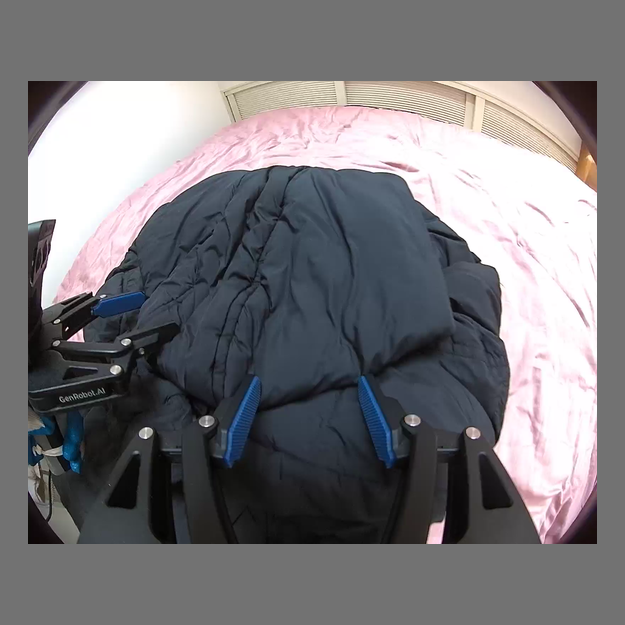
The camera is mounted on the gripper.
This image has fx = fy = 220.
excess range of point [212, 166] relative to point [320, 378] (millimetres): 325
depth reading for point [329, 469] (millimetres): 98
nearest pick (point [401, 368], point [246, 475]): point [246, 475]
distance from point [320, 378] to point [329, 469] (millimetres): 52
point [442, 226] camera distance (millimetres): 192
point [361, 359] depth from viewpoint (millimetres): 119
